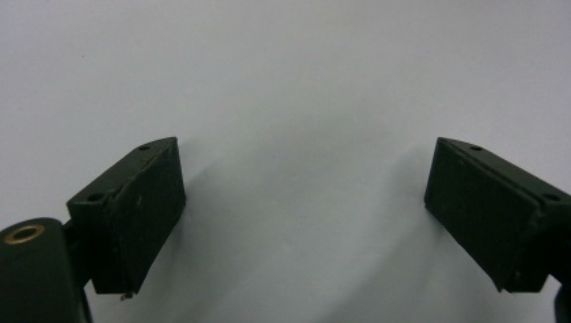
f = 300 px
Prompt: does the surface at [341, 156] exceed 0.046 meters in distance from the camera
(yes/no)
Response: Yes.

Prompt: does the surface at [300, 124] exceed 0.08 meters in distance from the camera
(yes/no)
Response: Yes.

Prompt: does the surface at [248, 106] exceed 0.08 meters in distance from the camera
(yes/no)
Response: Yes.

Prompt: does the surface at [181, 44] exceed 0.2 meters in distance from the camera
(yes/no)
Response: No.

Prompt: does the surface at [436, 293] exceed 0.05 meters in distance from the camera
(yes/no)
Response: Yes.

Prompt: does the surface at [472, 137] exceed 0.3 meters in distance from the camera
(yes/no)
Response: No.

